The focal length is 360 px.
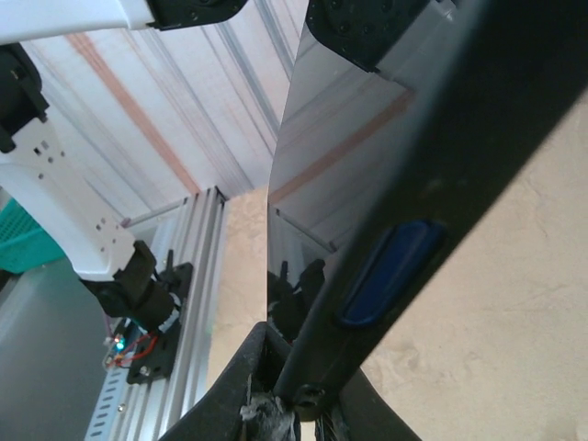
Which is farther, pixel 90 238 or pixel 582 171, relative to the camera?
pixel 582 171

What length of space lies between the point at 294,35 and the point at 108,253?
1.446 ft

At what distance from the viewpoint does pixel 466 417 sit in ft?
1.02

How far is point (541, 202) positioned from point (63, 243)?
55.8 centimetres

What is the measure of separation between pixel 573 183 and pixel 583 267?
125 mm

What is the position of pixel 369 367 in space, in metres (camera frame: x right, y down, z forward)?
(0.082, 0.156, 0.378)

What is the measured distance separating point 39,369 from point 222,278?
354 mm

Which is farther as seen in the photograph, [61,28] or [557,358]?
[557,358]

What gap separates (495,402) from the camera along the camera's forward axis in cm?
31.1

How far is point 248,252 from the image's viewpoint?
1.935 feet

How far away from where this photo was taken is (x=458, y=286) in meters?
0.40

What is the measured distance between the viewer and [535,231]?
1.332 feet

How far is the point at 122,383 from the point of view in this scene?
1.652 ft

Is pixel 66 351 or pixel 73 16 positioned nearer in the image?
pixel 73 16

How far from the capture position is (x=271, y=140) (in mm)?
721

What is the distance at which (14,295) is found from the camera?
83.4cm

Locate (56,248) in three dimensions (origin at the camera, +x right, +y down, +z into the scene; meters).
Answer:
(-0.553, 0.071, 0.843)

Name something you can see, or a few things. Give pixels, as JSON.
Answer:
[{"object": "phone", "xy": [322, 175]}]
